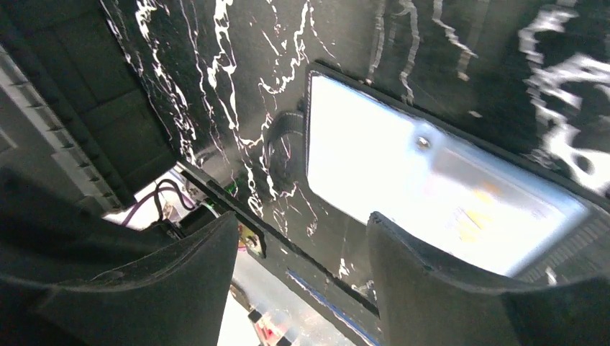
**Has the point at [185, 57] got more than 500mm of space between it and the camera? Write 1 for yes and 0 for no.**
0

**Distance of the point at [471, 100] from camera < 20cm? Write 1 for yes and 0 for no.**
1

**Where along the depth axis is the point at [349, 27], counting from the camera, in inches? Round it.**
6in

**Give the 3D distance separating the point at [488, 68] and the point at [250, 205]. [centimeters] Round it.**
32cm

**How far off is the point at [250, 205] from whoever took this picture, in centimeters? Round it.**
39cm

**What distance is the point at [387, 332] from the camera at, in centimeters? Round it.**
11cm

